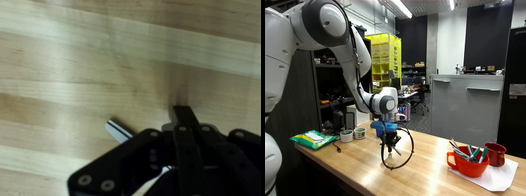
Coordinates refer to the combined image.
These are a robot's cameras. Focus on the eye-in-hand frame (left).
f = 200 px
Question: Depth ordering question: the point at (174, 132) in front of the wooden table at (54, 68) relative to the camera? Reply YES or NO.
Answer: YES

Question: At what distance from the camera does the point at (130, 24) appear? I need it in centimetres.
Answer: 16 centimetres

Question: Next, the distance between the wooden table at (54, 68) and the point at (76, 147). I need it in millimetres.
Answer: 76 millimetres

